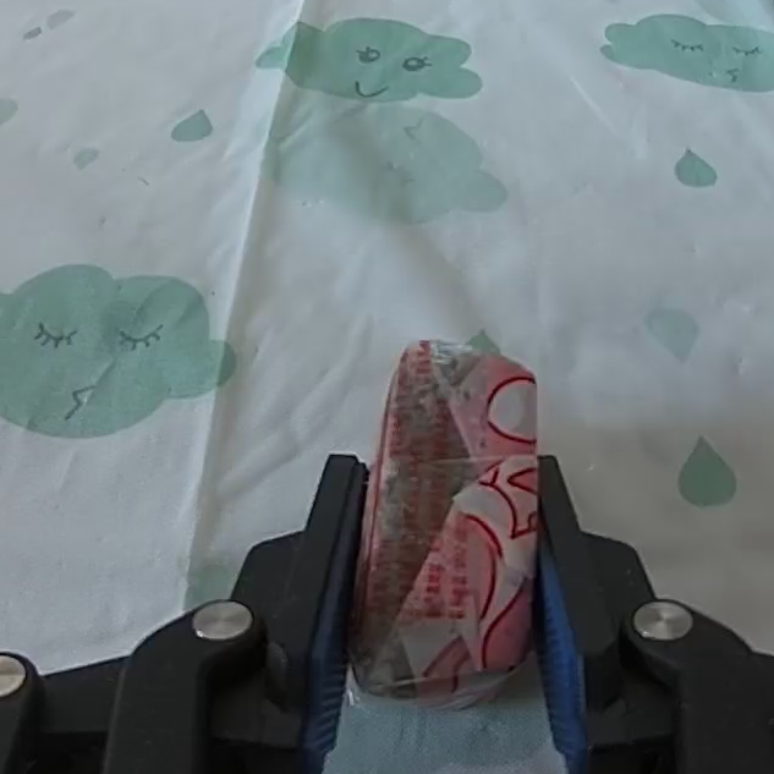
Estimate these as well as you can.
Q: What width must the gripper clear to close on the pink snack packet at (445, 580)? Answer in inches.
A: 0.9 inches
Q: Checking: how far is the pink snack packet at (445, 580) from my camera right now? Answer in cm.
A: I'd say 8.9 centimetres.
